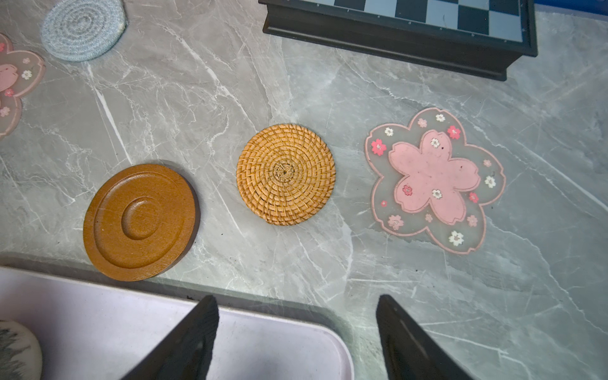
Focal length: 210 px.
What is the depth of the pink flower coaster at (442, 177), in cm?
22.5
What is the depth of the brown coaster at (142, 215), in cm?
21.8
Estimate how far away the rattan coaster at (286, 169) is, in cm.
22.5
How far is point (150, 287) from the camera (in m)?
0.211
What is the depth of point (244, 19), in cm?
28.9
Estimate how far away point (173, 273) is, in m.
0.214
